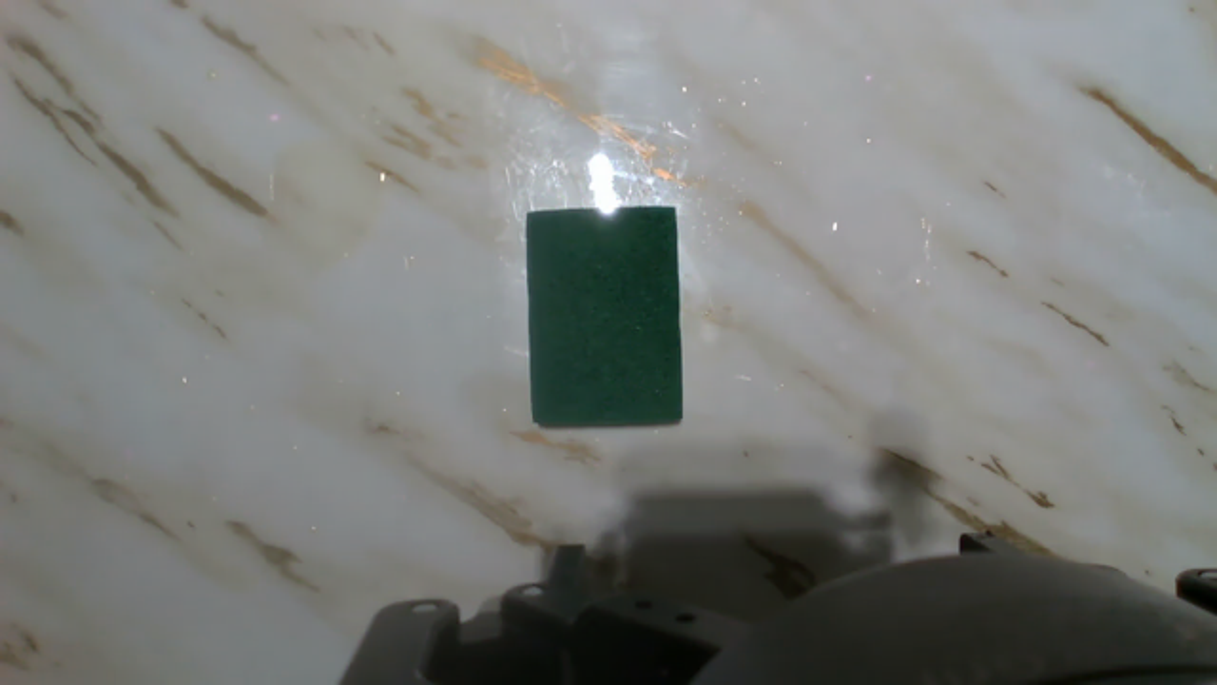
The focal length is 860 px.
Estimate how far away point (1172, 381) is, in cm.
42.6
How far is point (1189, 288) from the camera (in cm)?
42.5
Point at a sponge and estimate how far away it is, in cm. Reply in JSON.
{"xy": [601, 255], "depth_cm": 39.6}
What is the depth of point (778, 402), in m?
0.43
